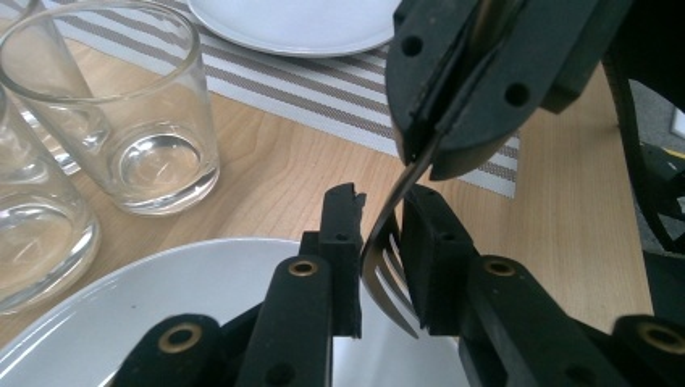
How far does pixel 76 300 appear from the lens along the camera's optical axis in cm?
13.9

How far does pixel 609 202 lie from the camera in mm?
236

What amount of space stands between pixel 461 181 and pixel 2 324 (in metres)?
0.25

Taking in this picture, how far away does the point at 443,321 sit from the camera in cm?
8.1

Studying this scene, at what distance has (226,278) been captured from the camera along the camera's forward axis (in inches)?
6.24

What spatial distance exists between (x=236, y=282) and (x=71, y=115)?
0.302 feet

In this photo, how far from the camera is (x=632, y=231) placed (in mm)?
223

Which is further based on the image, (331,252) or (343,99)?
(343,99)

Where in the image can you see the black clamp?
(461,126)

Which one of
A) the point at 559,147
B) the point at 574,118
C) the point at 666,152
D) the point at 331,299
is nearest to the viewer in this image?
the point at 331,299

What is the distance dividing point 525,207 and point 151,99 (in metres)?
0.22

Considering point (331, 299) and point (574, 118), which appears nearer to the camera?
point (331, 299)

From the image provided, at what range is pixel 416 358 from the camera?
0.15 meters

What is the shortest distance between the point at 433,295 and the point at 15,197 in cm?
17.4

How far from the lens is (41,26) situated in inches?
5.93

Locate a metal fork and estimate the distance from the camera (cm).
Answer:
(385,258), 9.5 cm

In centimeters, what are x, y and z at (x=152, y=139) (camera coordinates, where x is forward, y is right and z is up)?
(15.2, -8.3, 2.4)

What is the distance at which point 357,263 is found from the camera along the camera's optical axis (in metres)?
0.08

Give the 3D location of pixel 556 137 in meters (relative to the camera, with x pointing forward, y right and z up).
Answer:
(0.269, 0.164, 0.043)
